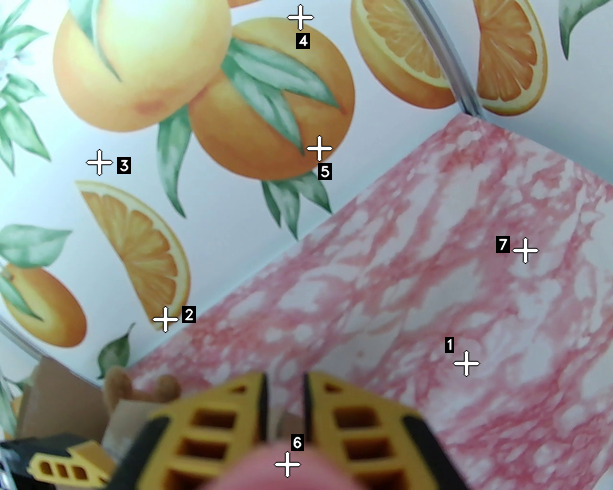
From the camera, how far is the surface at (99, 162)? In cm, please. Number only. 45.9
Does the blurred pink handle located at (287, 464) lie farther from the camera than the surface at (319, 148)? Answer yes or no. No
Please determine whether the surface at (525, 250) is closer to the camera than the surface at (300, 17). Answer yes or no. Yes
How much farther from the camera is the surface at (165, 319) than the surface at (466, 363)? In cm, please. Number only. 39.5
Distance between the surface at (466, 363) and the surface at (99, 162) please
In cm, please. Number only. 58.6
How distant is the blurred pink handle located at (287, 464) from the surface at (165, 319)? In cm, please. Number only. 67.3
